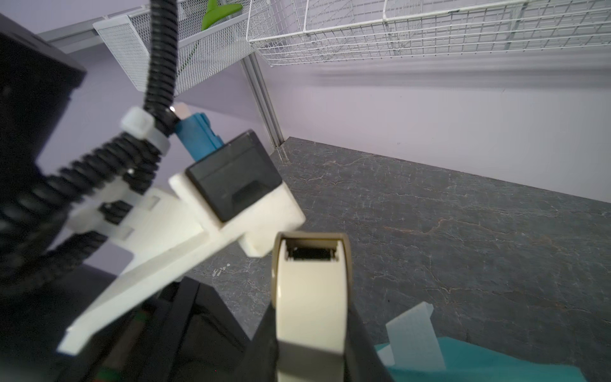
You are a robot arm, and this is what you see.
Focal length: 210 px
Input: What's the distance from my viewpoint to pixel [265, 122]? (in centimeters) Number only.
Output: 67.5
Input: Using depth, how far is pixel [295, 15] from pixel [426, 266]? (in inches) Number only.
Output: 20.4
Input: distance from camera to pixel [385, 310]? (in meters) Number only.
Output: 0.318
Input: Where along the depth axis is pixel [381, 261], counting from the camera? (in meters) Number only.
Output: 0.369
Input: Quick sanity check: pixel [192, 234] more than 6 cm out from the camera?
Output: Yes.
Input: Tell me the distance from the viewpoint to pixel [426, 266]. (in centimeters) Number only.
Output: 34.6
